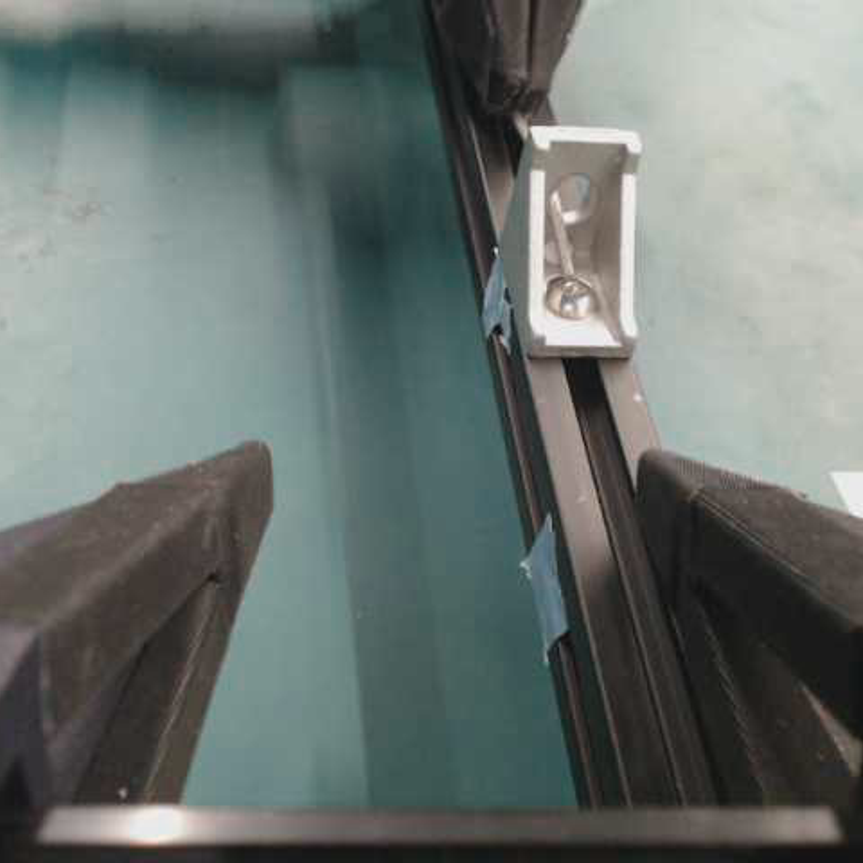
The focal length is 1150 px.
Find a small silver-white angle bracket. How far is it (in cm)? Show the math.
Pixel: (578, 243)
Opposite edges: (566, 357), (571, 127)
Span in pixels = √((571 − 566)² + (357 − 127)²) = 230 px
True span ≈ 3.8 cm
Distance = focal length × true span / span in pixels = 1150 × 3.8 / 230 = 19.0 cm
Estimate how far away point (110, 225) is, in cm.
25.4
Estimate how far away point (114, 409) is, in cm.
21.9
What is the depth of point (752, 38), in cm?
35.4
